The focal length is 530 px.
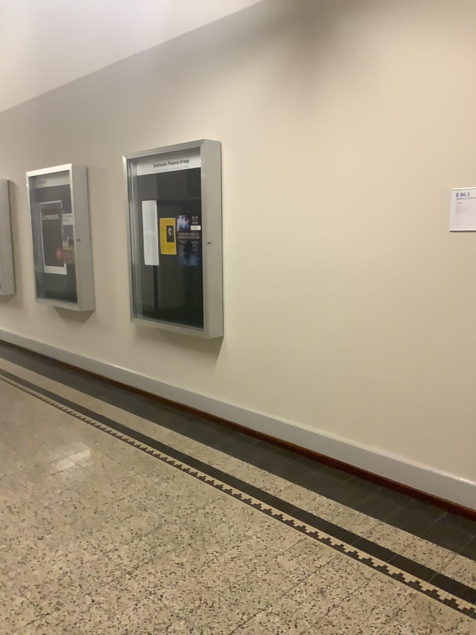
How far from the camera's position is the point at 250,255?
12.6ft

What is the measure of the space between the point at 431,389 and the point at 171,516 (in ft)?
5.26

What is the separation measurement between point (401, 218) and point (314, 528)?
68.5 inches

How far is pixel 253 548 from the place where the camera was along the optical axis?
102 inches

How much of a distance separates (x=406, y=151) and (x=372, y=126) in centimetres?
28

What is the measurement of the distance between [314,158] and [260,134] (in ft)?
1.71

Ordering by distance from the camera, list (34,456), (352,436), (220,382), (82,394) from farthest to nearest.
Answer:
(82,394) > (220,382) > (34,456) > (352,436)

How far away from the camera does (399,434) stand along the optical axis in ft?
10.3

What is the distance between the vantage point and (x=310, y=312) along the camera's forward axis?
11.5ft

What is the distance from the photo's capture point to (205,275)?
4.03 metres

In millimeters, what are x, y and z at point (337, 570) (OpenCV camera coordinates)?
(456, 1181, 2406)

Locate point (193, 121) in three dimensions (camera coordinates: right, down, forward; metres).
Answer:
(-0.34, -1.47, 4.12)

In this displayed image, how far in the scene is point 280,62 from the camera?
346cm

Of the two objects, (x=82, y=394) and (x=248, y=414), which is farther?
(x=82, y=394)

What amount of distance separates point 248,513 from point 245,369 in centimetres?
131

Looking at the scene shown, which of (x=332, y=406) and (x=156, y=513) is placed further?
(x=332, y=406)

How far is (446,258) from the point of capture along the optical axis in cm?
282

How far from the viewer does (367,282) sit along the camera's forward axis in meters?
3.19

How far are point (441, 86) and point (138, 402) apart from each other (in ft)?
11.3

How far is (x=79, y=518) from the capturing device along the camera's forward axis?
2871mm

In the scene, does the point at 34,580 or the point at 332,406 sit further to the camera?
the point at 332,406

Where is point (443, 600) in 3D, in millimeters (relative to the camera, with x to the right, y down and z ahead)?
(866, 1212, 2215)

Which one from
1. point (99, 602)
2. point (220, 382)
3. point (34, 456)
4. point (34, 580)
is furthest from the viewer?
point (220, 382)
